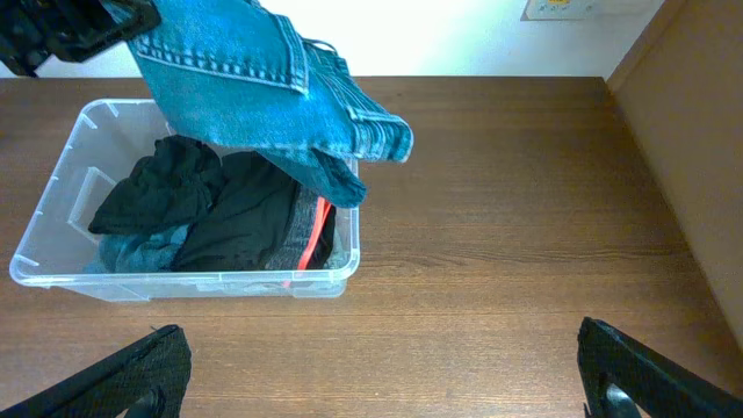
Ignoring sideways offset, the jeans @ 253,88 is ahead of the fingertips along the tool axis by 0.199 m.
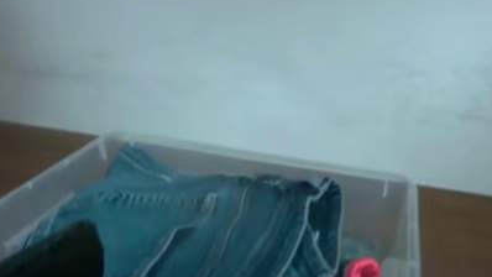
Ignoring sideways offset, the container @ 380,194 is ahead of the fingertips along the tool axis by 0.288 m.
